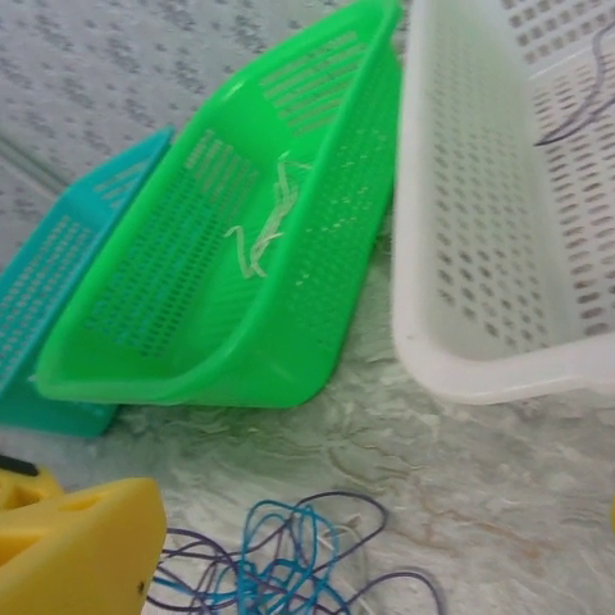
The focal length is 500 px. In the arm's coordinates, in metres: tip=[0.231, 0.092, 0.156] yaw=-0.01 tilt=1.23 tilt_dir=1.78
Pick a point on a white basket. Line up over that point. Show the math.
White basket: at (510, 255)
Going straight down, the gripper lands: below the image
Error right in the image ≈ 0.013 m
Error up in the image ≈ 0.149 m
Image right, in the arm's axes = (cos(yaw), sin(yaw)) = (cos(-0.01), sin(-0.01)) = (1.000, -0.010)
Image up, in the arm's axes = (-sin(yaw), cos(yaw)) = (0.010, 1.000)
Move = error right × image right + error up × image up = 0.013 × (1.000, -0.010) + 0.149 × (0.010, 1.000) = (0.014, 0.149) m
Target = tip + move = (0.231, 0.092) + (0.014, 0.149) = (0.245, 0.241) m
Length of the move = √(0.014² + 0.149²) = 0.150 m
Lined up to begin with (within 0.02 m)? 0.150 ≥ 0.02, so no
